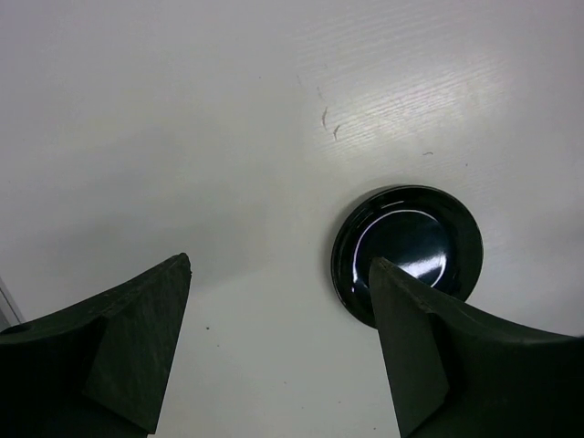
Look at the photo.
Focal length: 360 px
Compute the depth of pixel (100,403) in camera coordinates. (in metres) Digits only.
0.081
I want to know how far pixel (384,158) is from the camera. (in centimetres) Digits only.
34.1
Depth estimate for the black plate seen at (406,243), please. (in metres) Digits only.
0.351
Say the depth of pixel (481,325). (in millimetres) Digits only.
76
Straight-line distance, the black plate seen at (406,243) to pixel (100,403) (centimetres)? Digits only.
31.1
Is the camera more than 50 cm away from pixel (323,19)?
No.
